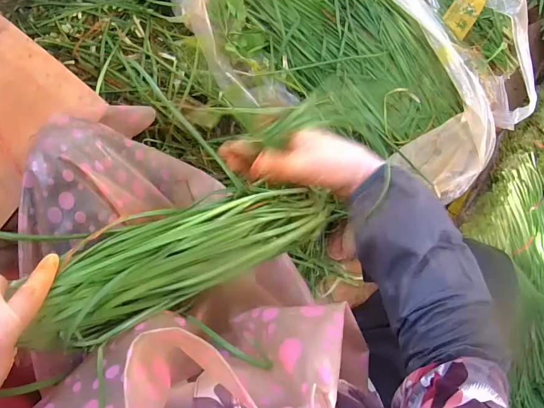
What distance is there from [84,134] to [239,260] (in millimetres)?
196

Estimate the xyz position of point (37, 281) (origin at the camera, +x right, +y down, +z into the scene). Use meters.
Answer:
(-0.163, 0.053, 0.225)

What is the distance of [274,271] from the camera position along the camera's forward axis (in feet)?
1.53

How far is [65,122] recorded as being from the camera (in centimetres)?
34.1

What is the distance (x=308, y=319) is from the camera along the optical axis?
25.5 cm

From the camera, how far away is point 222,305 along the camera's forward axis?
383 mm

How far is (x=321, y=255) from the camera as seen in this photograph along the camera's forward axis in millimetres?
733

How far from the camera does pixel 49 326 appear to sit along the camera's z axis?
0.23 meters

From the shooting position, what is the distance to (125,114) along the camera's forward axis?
1.604ft

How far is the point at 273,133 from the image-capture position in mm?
356

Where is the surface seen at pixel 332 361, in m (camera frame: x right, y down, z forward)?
(0.043, 0.098, 0.229)

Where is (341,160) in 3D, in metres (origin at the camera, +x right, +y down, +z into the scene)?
(0.064, -0.039, 0.339)

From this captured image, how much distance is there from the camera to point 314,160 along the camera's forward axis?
1.106ft
